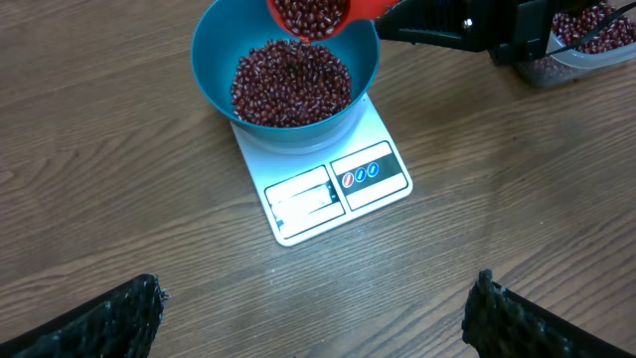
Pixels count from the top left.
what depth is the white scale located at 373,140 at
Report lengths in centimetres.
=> From the lens, the white scale located at 373,140 is about 34.4 centimeters away.
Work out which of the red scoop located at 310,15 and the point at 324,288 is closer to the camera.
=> Of the red scoop located at 310,15 and the point at 324,288, the one in front from the camera's view is the red scoop located at 310,15.
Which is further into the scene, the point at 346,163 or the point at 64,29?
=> Of the point at 346,163 and the point at 64,29, the camera is farther from the point at 64,29.
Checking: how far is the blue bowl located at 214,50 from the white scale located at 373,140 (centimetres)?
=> Straight-line distance, the blue bowl located at 214,50 to the white scale located at 373,140: 18.1 centimeters.
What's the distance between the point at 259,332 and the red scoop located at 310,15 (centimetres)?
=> The straight-line distance between the point at 259,332 and the red scoop located at 310,15 is 28.0 centimeters.
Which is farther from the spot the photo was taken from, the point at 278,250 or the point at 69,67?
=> Measured from the camera, the farther of the point at 278,250 and the point at 69,67 is the point at 69,67.
